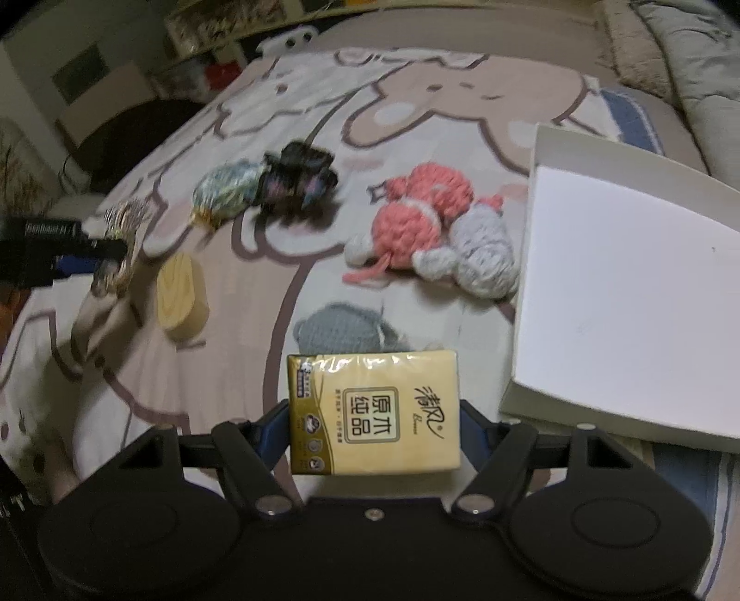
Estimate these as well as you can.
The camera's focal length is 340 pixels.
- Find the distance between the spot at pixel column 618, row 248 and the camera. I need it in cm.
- 23.7 centimetres
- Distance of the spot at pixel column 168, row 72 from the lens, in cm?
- 118.7 centimetres
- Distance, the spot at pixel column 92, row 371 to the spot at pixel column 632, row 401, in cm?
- 46.7 centimetres
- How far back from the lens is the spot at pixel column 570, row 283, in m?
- 0.231 metres
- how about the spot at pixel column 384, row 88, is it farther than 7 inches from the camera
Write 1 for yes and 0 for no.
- 1
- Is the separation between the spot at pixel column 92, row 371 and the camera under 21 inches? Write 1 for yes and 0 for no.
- 1
